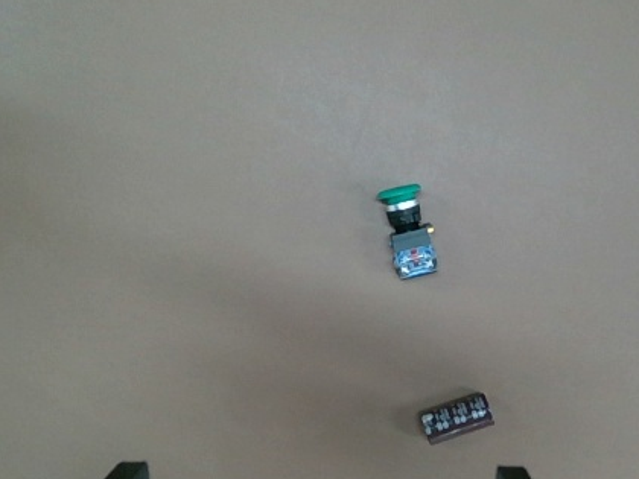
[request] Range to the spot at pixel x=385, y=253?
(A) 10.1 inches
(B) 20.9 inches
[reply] (B) 20.9 inches
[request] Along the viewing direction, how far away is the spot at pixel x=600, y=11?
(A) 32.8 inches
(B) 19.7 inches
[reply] (B) 19.7 inches
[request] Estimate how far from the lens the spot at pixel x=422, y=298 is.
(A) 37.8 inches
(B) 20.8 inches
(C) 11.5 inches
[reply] (B) 20.8 inches
